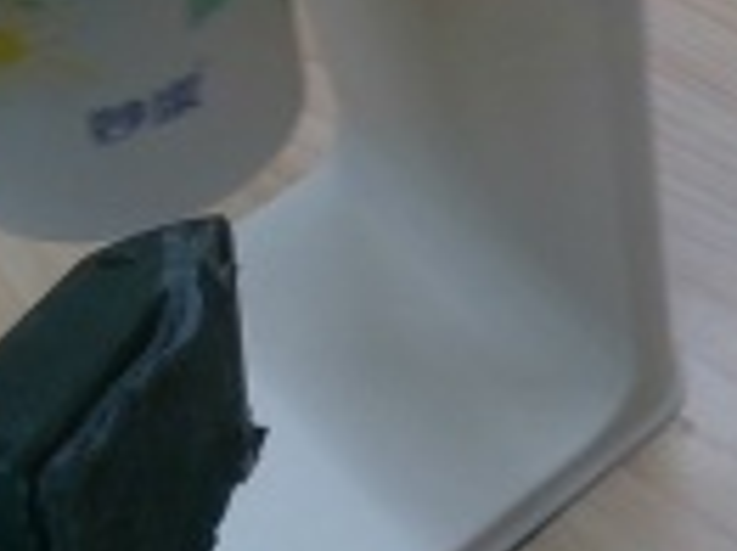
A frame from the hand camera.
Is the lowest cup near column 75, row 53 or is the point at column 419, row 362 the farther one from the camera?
The point at column 419, row 362 is the more distant one.
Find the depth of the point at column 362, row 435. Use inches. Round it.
Close to 10 inches.
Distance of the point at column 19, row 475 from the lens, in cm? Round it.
Roughly 7 centimeters.
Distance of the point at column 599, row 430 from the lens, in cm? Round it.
Around 24 centimeters.
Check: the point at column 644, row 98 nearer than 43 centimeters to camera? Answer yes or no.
Yes
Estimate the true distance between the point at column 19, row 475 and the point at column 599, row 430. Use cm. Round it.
18 centimeters
